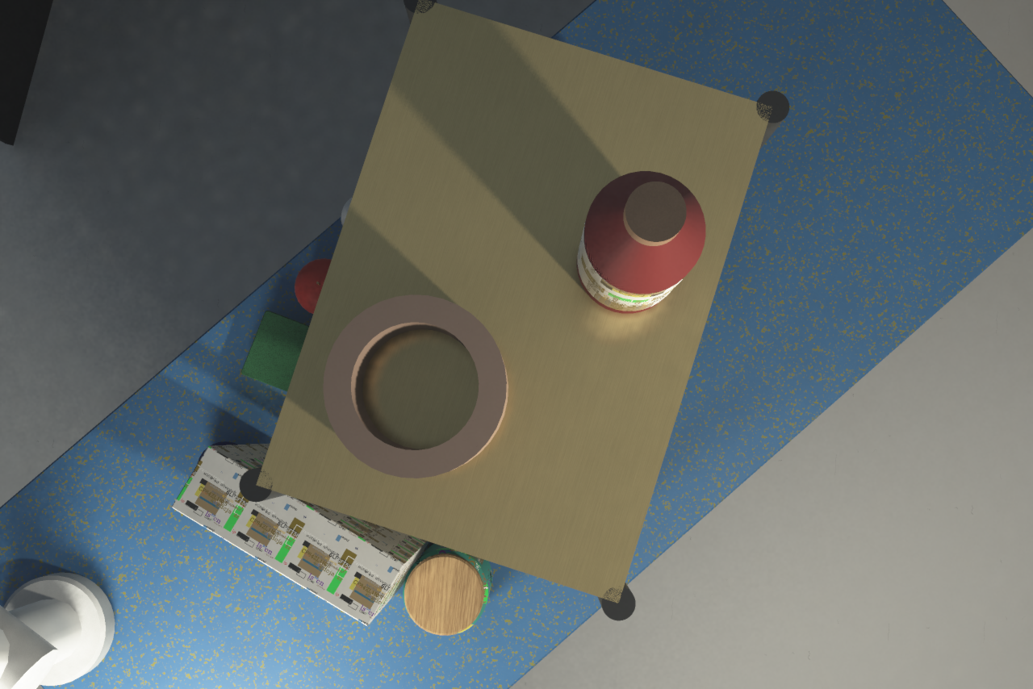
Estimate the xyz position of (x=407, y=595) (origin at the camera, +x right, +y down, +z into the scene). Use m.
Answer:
(-0.104, 0.238, 1.111)

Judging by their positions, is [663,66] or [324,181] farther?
[324,181]

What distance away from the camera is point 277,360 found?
124.9 centimetres

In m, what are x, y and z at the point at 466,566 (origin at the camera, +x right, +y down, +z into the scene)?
(-0.048, 0.211, 1.112)

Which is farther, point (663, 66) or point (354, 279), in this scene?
point (663, 66)

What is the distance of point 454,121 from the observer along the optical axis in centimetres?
75.5

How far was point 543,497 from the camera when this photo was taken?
736 mm

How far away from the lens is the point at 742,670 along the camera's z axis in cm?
201.4

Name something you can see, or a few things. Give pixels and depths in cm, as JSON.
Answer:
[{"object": "box", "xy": [299, 535], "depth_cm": 97.7}]

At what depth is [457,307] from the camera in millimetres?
698

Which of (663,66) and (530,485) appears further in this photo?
(663,66)

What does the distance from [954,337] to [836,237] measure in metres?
0.887

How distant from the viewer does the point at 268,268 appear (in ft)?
6.819

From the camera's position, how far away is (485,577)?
3.719 ft

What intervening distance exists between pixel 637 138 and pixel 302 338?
1.961 feet

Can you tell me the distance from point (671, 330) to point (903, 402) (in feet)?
4.686

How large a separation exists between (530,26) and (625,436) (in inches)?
59.30

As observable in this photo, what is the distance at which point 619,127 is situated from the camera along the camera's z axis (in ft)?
2.472
